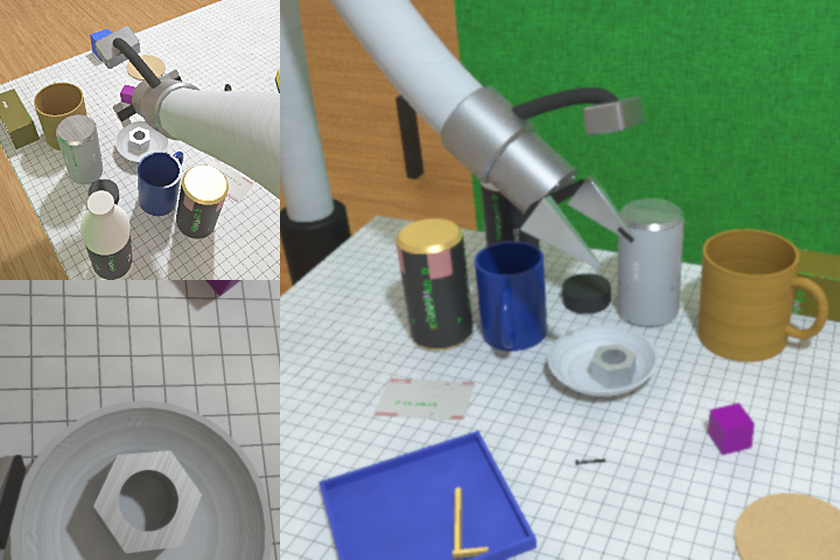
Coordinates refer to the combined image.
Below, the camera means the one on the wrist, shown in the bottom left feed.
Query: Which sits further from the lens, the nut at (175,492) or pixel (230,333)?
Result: pixel (230,333)
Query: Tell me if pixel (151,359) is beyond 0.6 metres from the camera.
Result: nope
